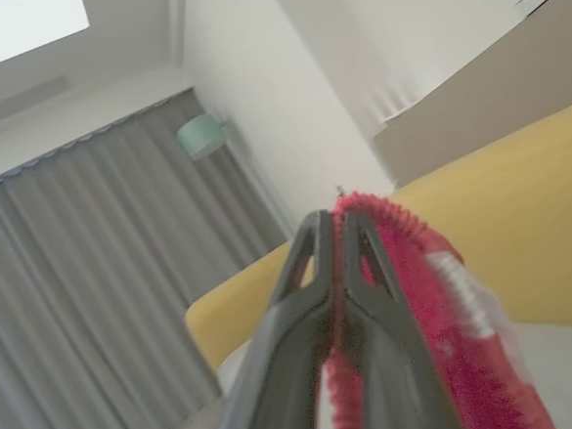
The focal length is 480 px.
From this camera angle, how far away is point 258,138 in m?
3.02

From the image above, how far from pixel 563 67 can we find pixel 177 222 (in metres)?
3.02

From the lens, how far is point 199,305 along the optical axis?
2803 mm

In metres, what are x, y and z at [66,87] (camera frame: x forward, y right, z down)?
(3.372, -1.494, -0.874)

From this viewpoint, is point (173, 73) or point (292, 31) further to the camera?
point (173, 73)

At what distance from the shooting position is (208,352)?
2.73 metres

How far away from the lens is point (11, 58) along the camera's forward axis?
280.8 cm

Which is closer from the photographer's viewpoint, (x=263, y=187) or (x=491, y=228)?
(x=491, y=228)

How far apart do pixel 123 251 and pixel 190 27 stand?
160.6 centimetres

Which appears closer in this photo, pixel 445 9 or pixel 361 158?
pixel 445 9

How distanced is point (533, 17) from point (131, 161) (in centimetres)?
313.2

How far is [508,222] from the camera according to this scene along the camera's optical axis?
0.92 meters

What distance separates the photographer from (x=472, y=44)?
1.47 metres

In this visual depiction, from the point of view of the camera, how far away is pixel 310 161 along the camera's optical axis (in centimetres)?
246.9

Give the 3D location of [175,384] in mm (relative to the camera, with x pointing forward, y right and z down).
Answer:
(3435, -750, 1169)

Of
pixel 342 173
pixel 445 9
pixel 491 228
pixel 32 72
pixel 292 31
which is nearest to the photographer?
pixel 491 228

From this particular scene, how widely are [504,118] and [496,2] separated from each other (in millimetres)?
392

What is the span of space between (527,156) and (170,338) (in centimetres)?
307.0

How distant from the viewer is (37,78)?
10.282 feet

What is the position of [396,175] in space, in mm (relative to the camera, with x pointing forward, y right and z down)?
(1839, 435, -155)

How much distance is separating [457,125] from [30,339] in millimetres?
3086

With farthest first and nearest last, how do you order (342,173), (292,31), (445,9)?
(342,173) > (292,31) > (445,9)

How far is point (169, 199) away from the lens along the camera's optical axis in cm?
363.9
